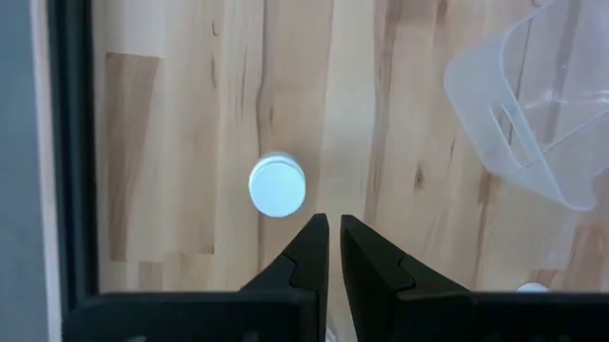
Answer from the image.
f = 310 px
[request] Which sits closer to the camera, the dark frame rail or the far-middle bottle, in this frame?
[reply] far-middle bottle
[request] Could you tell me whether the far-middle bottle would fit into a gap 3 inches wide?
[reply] Yes.
